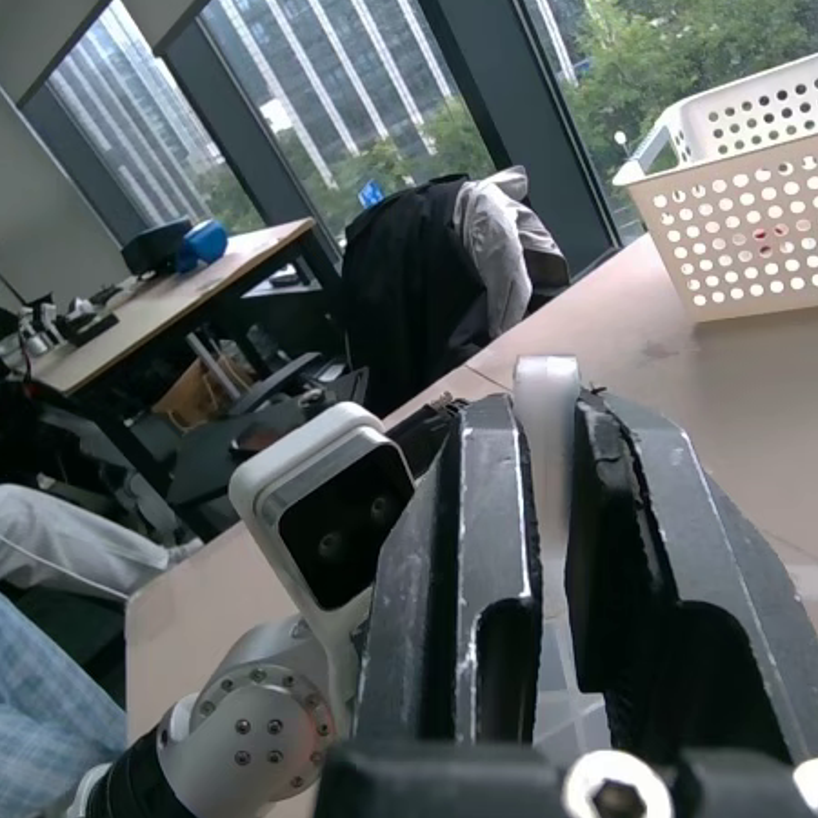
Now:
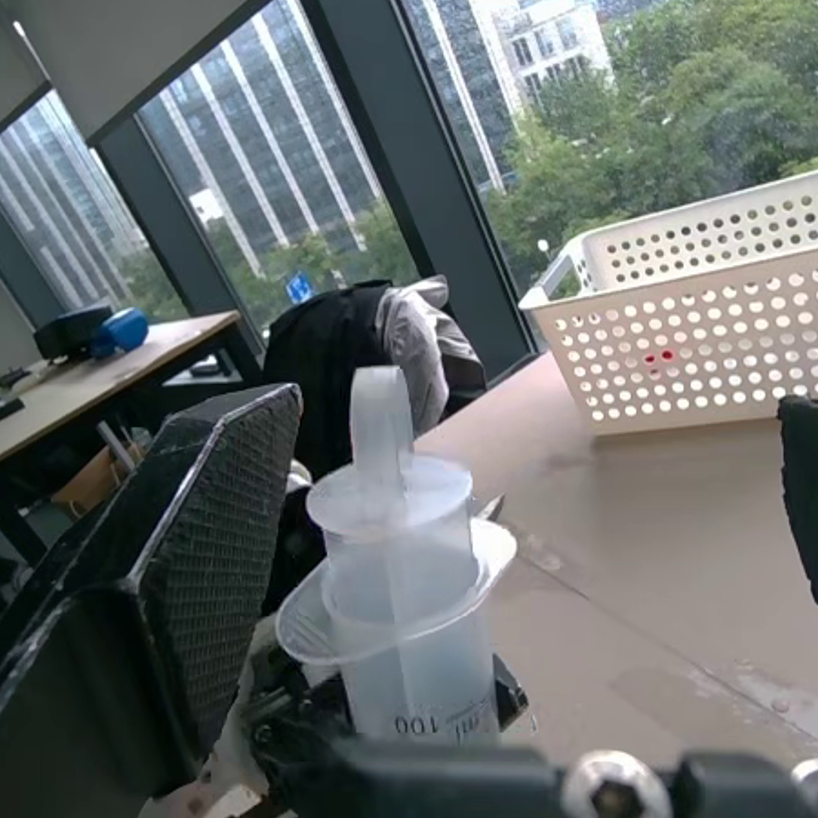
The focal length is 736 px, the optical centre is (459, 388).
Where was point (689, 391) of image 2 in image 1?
[805, 269]
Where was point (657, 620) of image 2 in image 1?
[772, 512]
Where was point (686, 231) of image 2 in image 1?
[800, 90]
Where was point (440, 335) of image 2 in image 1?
[521, 228]
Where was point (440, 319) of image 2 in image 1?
[521, 211]
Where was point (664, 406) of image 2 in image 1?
[775, 286]
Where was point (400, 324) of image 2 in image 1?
[480, 219]
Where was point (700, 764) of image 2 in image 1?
on the gripper
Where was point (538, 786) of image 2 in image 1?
on the gripper
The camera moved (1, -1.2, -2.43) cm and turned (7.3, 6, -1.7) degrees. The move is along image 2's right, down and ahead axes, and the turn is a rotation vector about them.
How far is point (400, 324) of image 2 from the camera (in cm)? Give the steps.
In image 1: (480, 219)
Lens distortion: small
With the camera's turn undone = (480, 219) rotated by (-7.3, -6, 1.7) degrees = (407, 315)
Parallax in y = 315 - 324 = -9 px, too small to triangulate
Depth by eye ≈ 112.9 cm
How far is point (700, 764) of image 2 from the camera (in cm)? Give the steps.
In image 1: it moves with the camera, so can't triangulate
Depth by eye ≈ 5.6 cm
